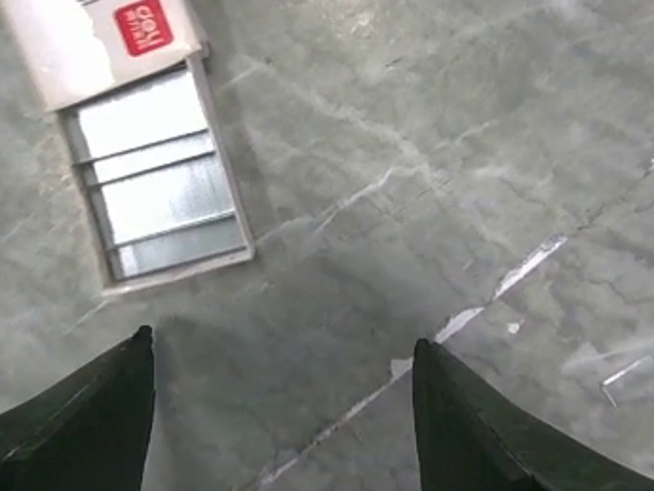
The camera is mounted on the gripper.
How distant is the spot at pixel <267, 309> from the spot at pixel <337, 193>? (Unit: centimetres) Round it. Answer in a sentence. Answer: The distance separating the spot at pixel <337, 193> and the spot at pixel <267, 309> is roughly 3 cm.
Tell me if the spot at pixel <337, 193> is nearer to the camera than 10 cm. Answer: No
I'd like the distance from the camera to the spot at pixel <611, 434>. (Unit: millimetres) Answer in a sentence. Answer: The spot at pixel <611, 434> has a depth from the camera of 158 mm.
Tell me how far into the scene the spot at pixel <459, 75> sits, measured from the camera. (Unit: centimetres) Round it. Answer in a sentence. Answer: Along the camera's viewing axis, the spot at pixel <459, 75> is 15 cm out.
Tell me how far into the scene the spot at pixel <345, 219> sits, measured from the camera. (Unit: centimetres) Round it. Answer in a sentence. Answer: The spot at pixel <345, 219> sits 15 cm from the camera.
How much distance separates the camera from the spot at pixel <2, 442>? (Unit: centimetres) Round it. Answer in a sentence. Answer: In this image, the depth of the spot at pixel <2, 442> is roughly 9 cm.
